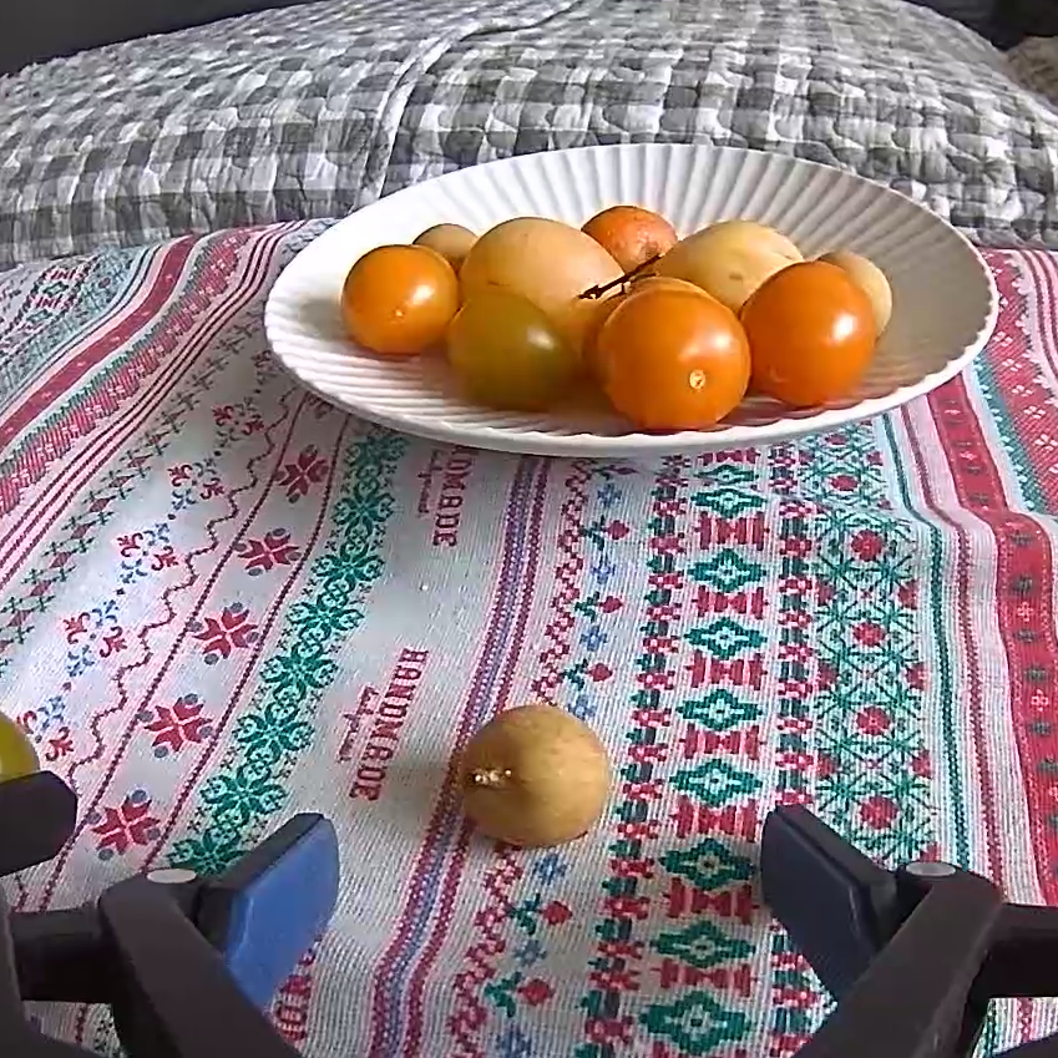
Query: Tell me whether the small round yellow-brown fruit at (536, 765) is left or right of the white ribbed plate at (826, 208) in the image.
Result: left
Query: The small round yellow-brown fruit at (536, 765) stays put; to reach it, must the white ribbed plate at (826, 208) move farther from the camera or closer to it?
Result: closer
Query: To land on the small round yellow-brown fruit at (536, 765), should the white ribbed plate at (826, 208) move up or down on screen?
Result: down
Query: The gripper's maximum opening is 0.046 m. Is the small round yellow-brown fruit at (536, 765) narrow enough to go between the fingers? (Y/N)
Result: Y.
